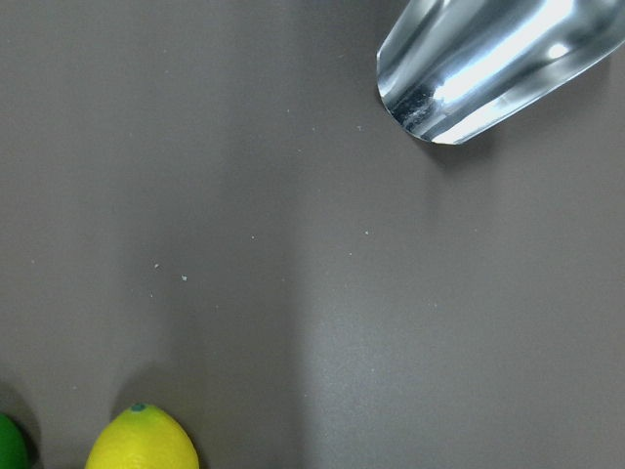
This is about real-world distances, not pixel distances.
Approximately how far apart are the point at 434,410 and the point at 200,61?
0.26 metres

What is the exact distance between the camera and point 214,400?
0.30 metres

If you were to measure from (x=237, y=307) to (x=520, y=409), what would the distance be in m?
0.19

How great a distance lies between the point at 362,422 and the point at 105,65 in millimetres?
279

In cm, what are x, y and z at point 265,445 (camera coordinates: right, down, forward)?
(-3.2, 14.2, 30.1)

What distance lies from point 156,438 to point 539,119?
291 mm

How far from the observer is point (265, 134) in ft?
0.91

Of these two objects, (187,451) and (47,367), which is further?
(47,367)

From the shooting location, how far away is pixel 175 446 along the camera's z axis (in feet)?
0.88

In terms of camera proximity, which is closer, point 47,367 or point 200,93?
point 200,93

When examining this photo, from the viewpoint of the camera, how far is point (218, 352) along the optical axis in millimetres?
296

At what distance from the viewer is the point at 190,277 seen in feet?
0.96

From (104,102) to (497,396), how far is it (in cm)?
31.0

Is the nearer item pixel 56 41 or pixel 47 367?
pixel 56 41

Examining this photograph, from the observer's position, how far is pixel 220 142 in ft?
0.92

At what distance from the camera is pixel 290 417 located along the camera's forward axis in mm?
298

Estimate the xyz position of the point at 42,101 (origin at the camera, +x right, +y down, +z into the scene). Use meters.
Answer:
(-0.172, -0.084, 0.285)

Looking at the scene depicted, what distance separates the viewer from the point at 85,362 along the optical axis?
0.30 meters

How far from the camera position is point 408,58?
25.2 centimetres

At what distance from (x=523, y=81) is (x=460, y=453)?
0.760 ft

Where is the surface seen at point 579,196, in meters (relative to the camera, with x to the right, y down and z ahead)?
(0.159, -0.022, 0.270)
